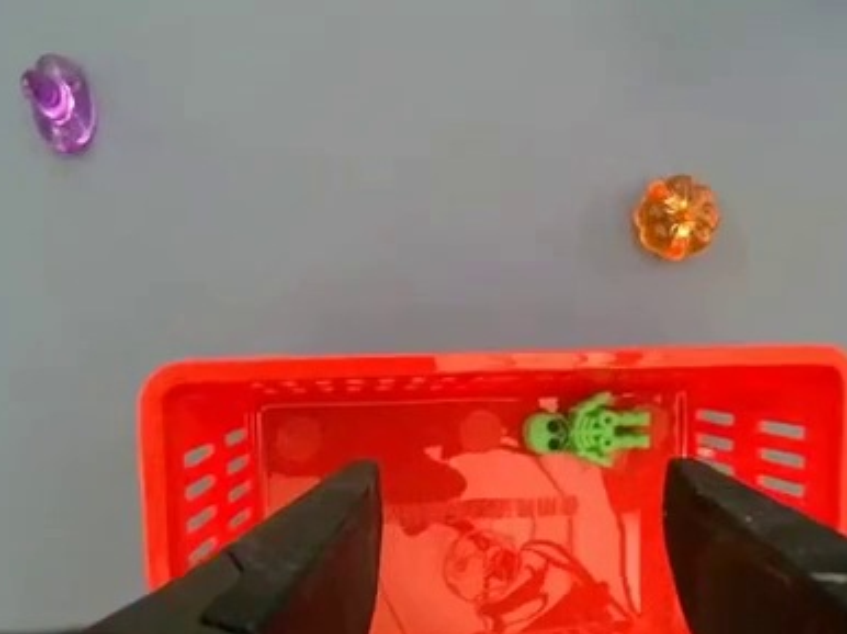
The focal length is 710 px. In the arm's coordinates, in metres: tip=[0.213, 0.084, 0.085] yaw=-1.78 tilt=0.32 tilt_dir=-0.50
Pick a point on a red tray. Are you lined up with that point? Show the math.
Red tray: at (499, 518)
Going straight down, the gripper lands at: (471, 421)
Offset right in the picture ≈ 0.008 m
Offset up in the picture ≈ -0.028 m
Picture right, in the arm's axes = (cos(yaw), sin(yaw)) = (cos(-1.78), sin(-1.78)) = (-0.208, -0.978)
Picture up, in the arm's axes = (-sin(yaw), cos(yaw)) = (0.978, -0.208)
Move = offset right × picture right + offset up × picture up = 0.008 × (-0.208, -0.978) + (-0.028) × (0.978, -0.208) = (-0.029, -0.002) m
Goal = tip + move = (0.213, 0.084) + (-0.029, -0.002) = (0.184, 0.082) m
Distance to move = √((-0.029)² + (-0.002)²) = 0.029 m
Lined up (within 0.02 m)? 0.029 ≥ 0.02, so no
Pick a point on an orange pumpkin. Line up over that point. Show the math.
Orange pumpkin: at (679, 213)
Going straight down, the gripper lands at: (471, 421)
Offset right in the picture ≈ 0.059 m
Offset up in the picture ≈ 0.059 m
Picture right, in the arm's axes = (cos(yaw), sin(yaw)) = (cos(-1.78), sin(-1.78)) = (-0.208, -0.978)
Picture up, in the arm's axes = (-sin(yaw), cos(yaw)) = (0.978, -0.208)
Move = offset right × picture right + offset up × picture up = 0.059 × (-0.208, -0.978) + 0.059 × (0.978, -0.208) = (0.045, -0.070) m
Goal = tip + move = (0.213, 0.084) + (0.045, -0.070) = (0.258, 0.014) m
Distance to move = √(0.045² + (-0.070)²) = 0.083 m
Lined up before the move (within 0.02 m)? 0.083 ≥ 0.02, so no
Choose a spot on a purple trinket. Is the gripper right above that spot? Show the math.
Purple trinket: at (58, 106)
Going straight down, the gripper lands at: (471, 421)
Offset right in the picture ≈ -0.106 m
Offset up in the picture ≈ 0.082 m
Picture right, in the arm's axes = (cos(yaw), sin(yaw)) = (cos(-1.78), sin(-1.78)) = (-0.208, -0.978)
Picture up, in the arm's axes = (-sin(yaw), cos(yaw)) = (0.978, -0.208)
Move = offset right × picture right + offset up × picture up = -0.106 × (-0.208, -0.978) + 0.082 × (0.978, -0.208) = (0.102, 0.087) m
Goal = tip + move = (0.213, 0.084) + (0.102, 0.087) = (0.315, 0.171) m
Distance to move = √(0.102² + 0.087²) = 0.134 m
Lined up (within 0.02 m)? 0.134 ≥ 0.02, so no
